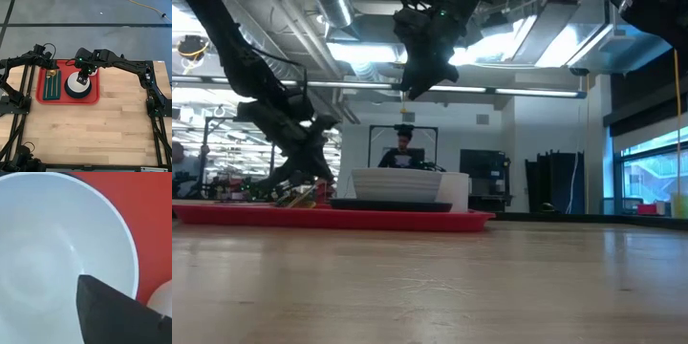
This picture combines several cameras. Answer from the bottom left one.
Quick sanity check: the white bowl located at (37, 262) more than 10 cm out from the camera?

yes

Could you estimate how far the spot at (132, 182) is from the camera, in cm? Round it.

approximately 35 cm

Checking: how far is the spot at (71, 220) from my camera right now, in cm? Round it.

approximately 28 cm

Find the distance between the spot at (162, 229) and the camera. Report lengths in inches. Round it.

approximately 14 in

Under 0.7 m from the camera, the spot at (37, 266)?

yes

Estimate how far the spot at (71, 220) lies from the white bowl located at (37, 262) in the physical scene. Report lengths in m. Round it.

approximately 0.05 m

